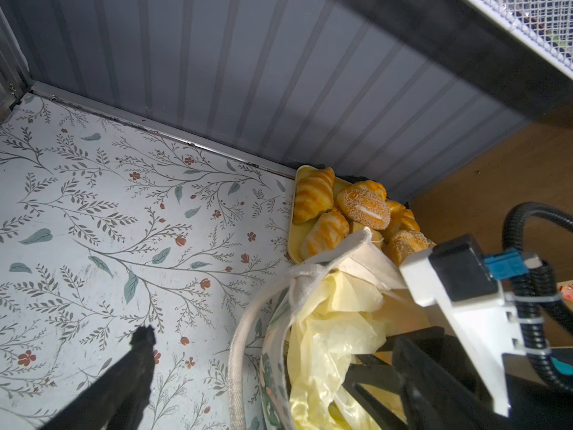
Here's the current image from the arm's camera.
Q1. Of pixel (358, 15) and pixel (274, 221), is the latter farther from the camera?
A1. yes

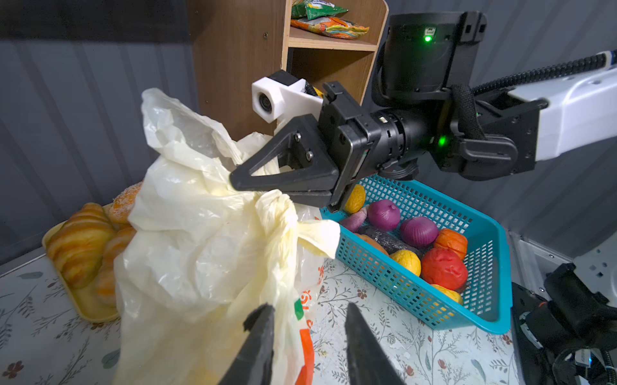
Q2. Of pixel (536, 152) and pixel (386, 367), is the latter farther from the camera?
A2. no

